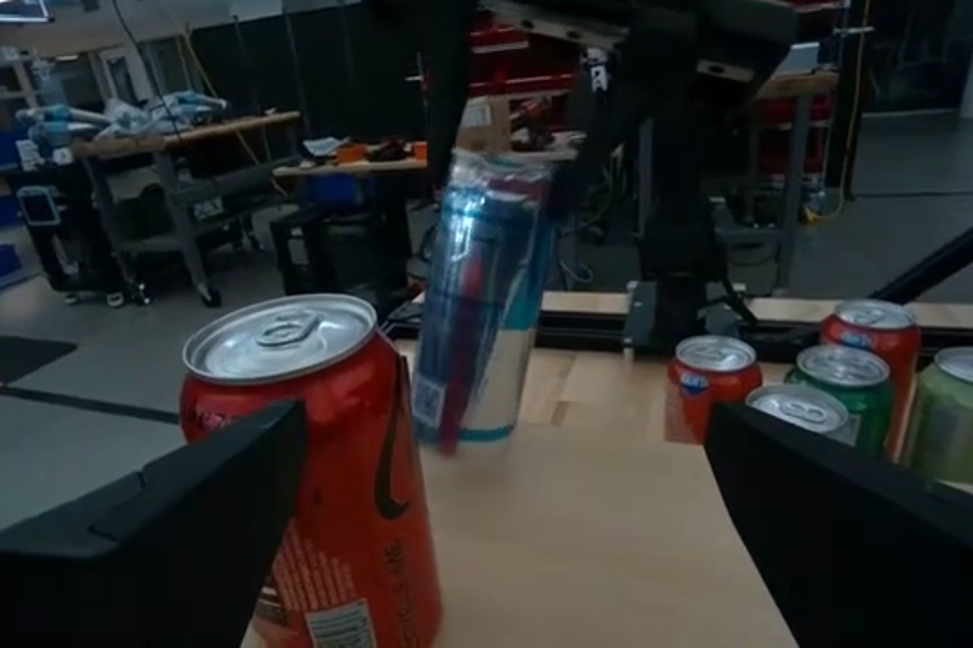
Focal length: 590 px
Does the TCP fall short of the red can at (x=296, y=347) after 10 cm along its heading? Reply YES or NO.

NO

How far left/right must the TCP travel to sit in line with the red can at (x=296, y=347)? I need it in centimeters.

left 5.4 cm

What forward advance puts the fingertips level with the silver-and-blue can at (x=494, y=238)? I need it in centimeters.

14.0 cm

